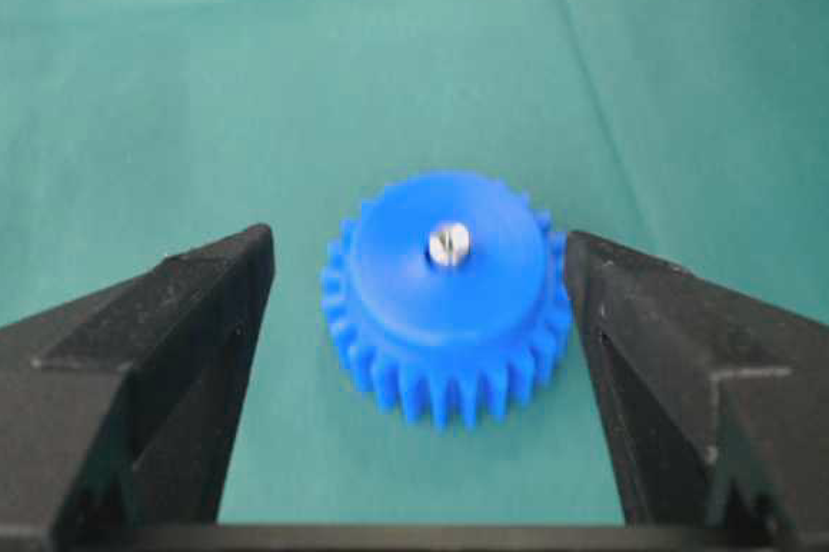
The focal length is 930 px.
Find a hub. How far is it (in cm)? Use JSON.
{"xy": [450, 245], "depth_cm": 27.3}
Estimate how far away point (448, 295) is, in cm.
26.8
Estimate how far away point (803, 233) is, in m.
0.324
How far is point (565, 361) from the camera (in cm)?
30.3
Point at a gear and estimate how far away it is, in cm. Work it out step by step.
Position in the image: (448, 293)
Edges: (446, 172), (446, 425)
Span in the image = 425 − 172 = 253 px
Real span ≈ 7.9 cm
Distance from the camera = focal length × real span ÷ span in the image = 930 × 7.9 ÷ 253 = 29.0 cm
